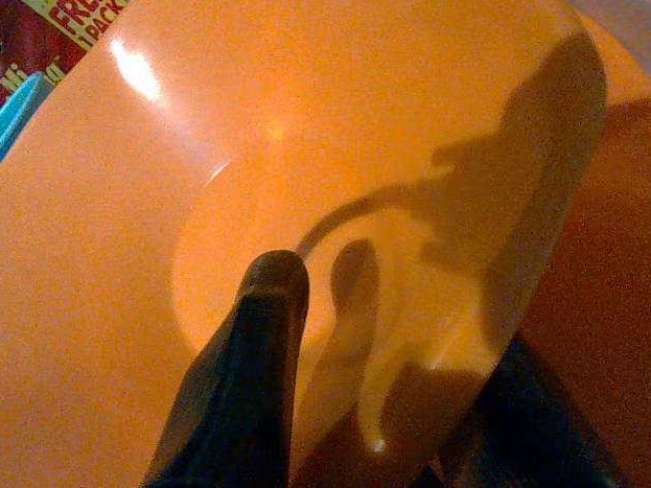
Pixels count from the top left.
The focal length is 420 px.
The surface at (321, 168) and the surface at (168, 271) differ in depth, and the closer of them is the surface at (321, 168).
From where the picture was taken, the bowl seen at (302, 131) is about 17.3 centimeters away.
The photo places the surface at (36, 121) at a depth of 18.8 centimeters.
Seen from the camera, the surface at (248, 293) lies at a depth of 7.9 centimeters.
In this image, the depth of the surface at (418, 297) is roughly 7.1 centimeters.
